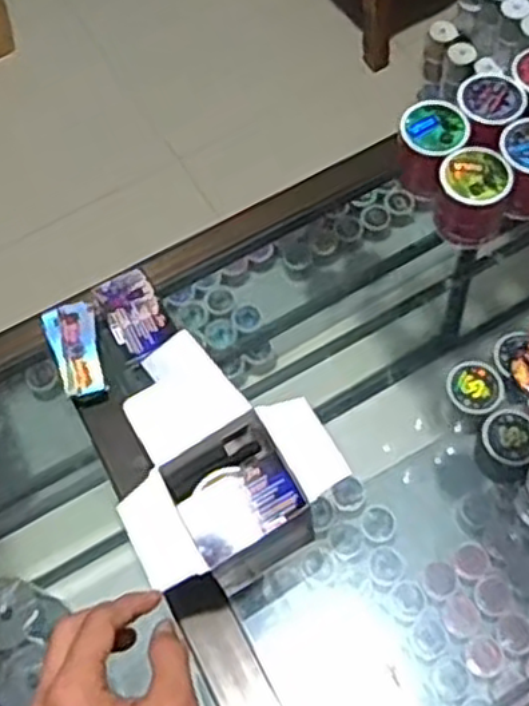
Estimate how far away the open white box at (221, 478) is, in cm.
57.8
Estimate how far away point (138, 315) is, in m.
0.669
